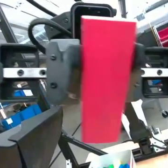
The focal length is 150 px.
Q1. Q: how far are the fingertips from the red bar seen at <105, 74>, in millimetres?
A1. 36 mm.

